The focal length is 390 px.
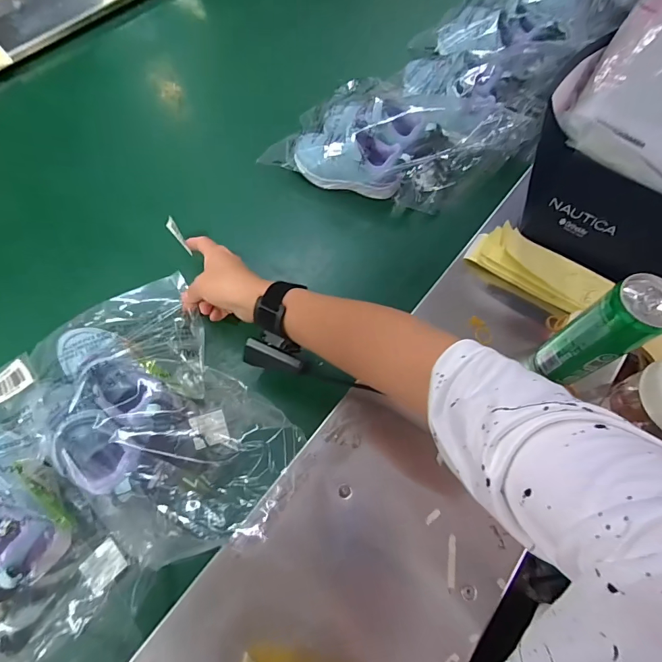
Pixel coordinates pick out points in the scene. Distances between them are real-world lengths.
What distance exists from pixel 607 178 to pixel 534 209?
0.278 ft

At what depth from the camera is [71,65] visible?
2.286ft

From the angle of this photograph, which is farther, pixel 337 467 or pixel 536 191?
pixel 536 191

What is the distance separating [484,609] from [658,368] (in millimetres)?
303

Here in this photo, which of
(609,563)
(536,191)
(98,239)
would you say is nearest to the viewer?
(609,563)

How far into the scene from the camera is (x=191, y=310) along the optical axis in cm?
47.8

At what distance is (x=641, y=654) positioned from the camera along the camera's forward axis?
170mm

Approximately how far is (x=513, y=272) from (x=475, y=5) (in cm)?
50.9

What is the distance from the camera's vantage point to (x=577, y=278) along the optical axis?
48.0cm

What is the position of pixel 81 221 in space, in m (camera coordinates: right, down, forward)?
(-0.348, -0.149, 0.567)

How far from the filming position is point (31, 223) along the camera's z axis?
557 millimetres

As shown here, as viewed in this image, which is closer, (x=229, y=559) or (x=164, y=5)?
(x=229, y=559)

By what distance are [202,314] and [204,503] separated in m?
0.22

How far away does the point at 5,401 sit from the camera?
14.45 inches

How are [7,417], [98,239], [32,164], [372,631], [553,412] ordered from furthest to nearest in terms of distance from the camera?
[32,164] > [98,239] > [7,417] > [372,631] > [553,412]

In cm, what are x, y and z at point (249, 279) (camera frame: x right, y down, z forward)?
(-8.9, -5.3, 43.4)

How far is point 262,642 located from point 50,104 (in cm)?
82.1

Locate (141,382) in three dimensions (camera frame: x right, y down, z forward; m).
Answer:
(-0.185, 0.053, 0.380)

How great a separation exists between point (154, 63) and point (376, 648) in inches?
38.13

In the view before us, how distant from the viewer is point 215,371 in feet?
1.52

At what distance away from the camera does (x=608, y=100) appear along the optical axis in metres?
0.55

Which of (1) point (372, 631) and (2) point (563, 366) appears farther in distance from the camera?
(2) point (563, 366)

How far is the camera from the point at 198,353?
44.8 cm
